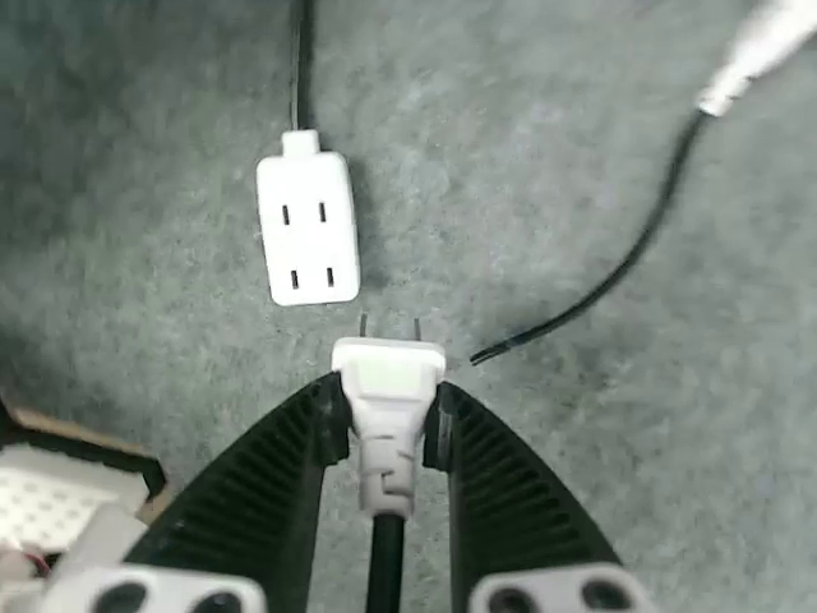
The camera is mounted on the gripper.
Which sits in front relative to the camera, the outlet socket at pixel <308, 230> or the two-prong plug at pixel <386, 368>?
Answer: two-prong plug
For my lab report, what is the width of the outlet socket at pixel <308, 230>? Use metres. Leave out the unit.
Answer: 0.030
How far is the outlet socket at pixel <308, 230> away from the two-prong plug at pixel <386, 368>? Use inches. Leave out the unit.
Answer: 3.1
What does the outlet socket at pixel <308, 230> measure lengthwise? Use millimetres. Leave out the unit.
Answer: 57
